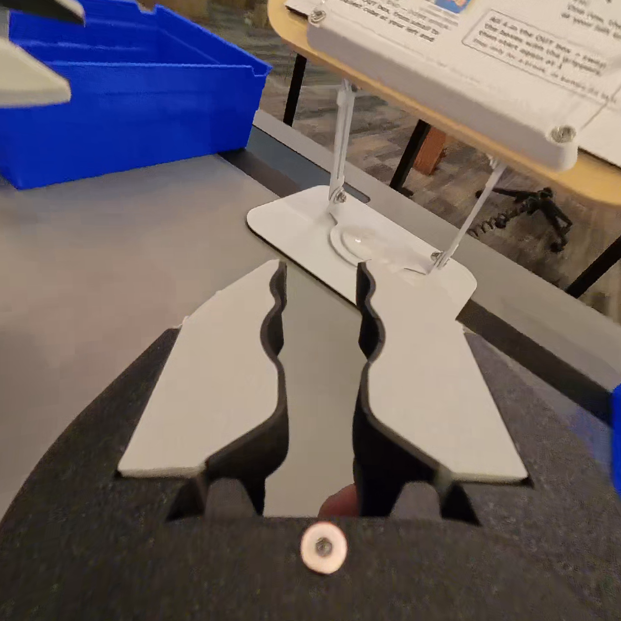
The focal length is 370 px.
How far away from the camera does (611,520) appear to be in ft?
0.186

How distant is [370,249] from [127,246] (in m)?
0.224

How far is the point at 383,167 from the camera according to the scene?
2501 millimetres

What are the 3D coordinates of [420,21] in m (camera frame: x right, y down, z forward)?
(0.081, -0.213, 0.257)

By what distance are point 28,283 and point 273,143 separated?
1.225 feet

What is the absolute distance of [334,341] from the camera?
0.292 meters

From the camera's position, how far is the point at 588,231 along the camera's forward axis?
2735mm

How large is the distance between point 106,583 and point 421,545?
0.040 meters

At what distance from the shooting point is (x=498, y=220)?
7.489ft

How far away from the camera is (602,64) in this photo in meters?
0.223

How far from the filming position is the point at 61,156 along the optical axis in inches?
12.41

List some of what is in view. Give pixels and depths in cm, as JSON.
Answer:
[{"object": "table", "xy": [25, 307], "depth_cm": 24.2}, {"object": "stand", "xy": [362, 236], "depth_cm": 38.8}, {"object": "bin", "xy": [129, 103], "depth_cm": 32.5}]

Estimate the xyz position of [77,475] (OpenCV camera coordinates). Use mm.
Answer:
(-38, 27, 63)

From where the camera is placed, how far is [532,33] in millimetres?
237
